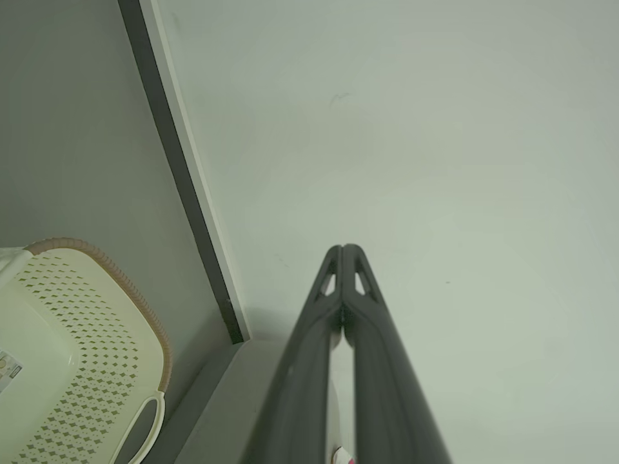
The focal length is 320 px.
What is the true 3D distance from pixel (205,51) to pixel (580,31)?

Around 0.554 metres

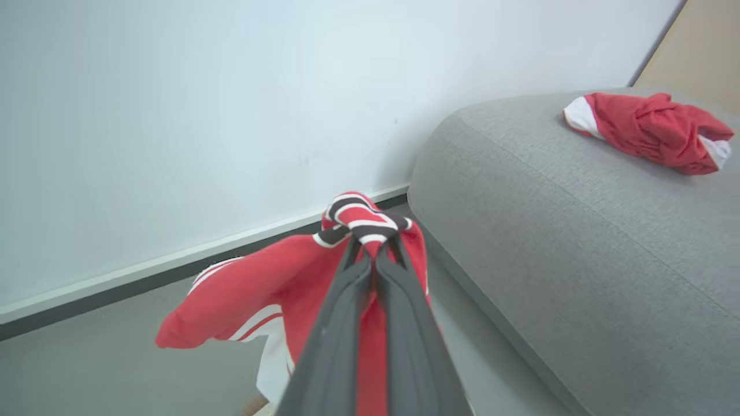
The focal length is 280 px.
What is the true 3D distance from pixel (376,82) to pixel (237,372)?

Around 0.526 metres

